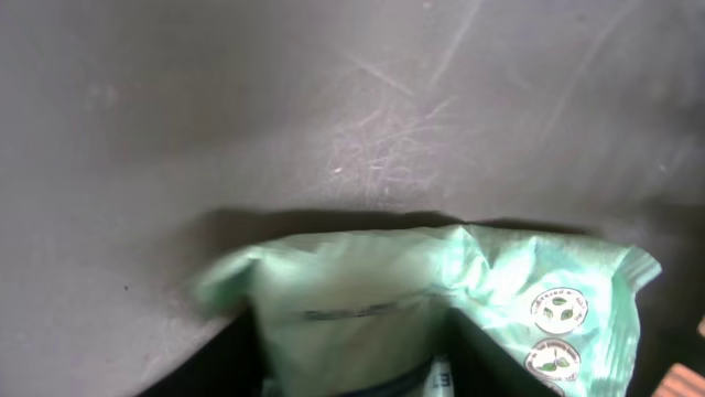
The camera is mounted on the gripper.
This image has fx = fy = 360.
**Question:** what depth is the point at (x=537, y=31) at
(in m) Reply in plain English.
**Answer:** That's 0.098 m.

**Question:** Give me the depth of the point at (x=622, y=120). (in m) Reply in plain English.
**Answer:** That's 0.106 m.

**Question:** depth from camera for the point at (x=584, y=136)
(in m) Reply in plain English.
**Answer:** The camera is 0.105 m from the point at (x=584, y=136).

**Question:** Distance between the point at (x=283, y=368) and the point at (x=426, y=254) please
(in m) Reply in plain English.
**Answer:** Estimated: 0.042 m.

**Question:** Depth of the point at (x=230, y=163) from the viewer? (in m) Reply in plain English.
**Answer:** The point at (x=230, y=163) sits about 0.094 m away.

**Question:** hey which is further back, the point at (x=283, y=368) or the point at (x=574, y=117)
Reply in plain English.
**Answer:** I'd go with the point at (x=574, y=117).

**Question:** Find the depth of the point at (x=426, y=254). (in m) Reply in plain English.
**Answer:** About 0.087 m from the camera.

